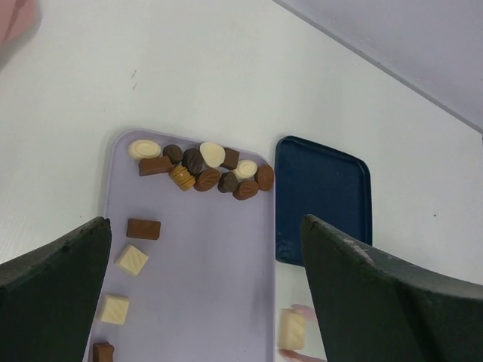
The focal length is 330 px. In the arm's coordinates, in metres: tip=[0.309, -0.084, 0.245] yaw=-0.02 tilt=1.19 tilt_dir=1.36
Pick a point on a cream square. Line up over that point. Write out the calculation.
Cream square: pixel (115, 303)
Spot straight below the gripper: (116, 250)
Offset right in the image ≈ 0.000 m
Offset up in the image ≈ -0.053 m
Image right, in the arm's axes = (cos(yaw), sin(yaw)) = (cos(-0.02), sin(-0.02)) = (1.000, -0.020)
Image up, in the arm's axes = (-sin(yaw), cos(yaw)) = (0.020, 1.000)
Move = offset right · image right + offset up · image up = 0.000 · (1.000, -0.020) + (-0.053) · (0.020, 1.000) = (-0.001, -0.053) m
New position = tip + move = (0.309, -0.084) + (-0.001, -0.053) = (0.308, -0.137) m
Length of the move = √((-0.001)² + (-0.053)²) = 0.053 m
Lined up before the move (within 0.02 m)? 0.053 ≥ 0.02, so no
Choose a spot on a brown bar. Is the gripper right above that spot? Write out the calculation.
Brown bar: pixel (143, 229)
Spot straight below the gripper: (116, 250)
Offset right in the image ≈ 0.025 m
Offset up in the image ≈ 0.022 m
Image right, in the arm's axes = (cos(yaw), sin(yaw)) = (cos(-0.02), sin(-0.02)) = (1.000, -0.020)
Image up, in the arm's axes = (-sin(yaw), cos(yaw)) = (0.020, 1.000)
Move = offset right · image right + offset up · image up = 0.025 · (1.000, -0.020) + 0.022 · (0.020, 1.000) = (0.025, 0.021) m
New position = tip + move = (0.309, -0.084) + (0.025, 0.021) = (0.334, -0.063) m
Length of the move = √(0.025² + 0.021²) = 0.033 m
Lined up (within 0.02 m)? 0.033 ≥ 0.02, so no
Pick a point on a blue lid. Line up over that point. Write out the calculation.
Blue lid: pixel (322, 185)
Spot straight below the gripper: (116, 250)
Offset right in the image ≈ 0.301 m
Offset up in the image ≈ 0.103 m
Image right, in the arm's axes = (cos(yaw), sin(yaw)) = (cos(-0.02), sin(-0.02)) = (1.000, -0.020)
Image up, in the arm's axes = (-sin(yaw), cos(yaw)) = (0.020, 1.000)
Move = offset right · image right + offset up · image up = 0.301 · (1.000, -0.020) + 0.103 · (0.020, 1.000) = (0.303, 0.097) m
New position = tip + move = (0.309, -0.084) + (0.303, 0.097) = (0.612, 0.013) m
Length of the move = √(0.303² + 0.097²) = 0.318 m
Lined up before the move (within 0.02 m)? 0.318 ≥ 0.02, so no
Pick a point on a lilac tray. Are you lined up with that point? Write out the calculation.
Lilac tray: pixel (200, 293)
Spot straight below the gripper: (116, 250)
Offset right in the image ≈ 0.099 m
Offset up in the image ≈ -0.047 m
Image right, in the arm's axes = (cos(yaw), sin(yaw)) = (cos(-0.02), sin(-0.02)) = (1.000, -0.020)
Image up, in the arm's axes = (-sin(yaw), cos(yaw)) = (0.020, 1.000)
Move = offset right · image right + offset up · image up = 0.099 · (1.000, -0.020) + (-0.047) · (0.020, 1.000) = (0.098, -0.049) m
New position = tip + move = (0.309, -0.084) + (0.098, -0.049) = (0.407, -0.133) m
Length of the move = √(0.098² + (-0.049)²) = 0.110 m
Lined up (within 0.02 m)? 0.110 ≥ 0.02, so no
